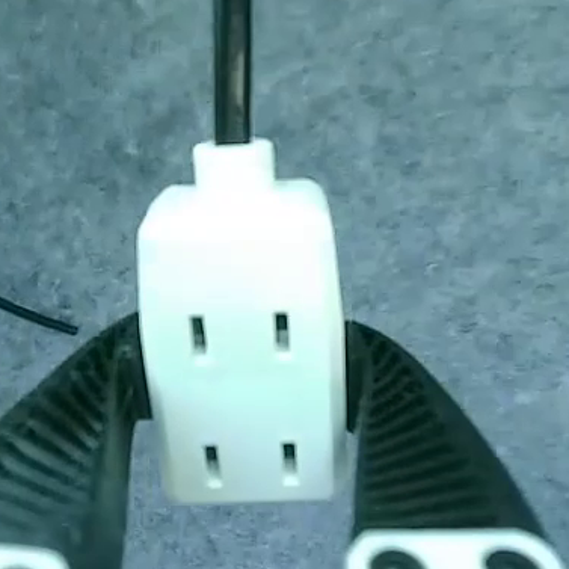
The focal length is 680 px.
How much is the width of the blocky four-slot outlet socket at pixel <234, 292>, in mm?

Roughly 34 mm.

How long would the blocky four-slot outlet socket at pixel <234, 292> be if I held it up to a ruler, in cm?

About 6.1 cm, I think.

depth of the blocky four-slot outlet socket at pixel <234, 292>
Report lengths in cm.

Approximately 10.9 cm.

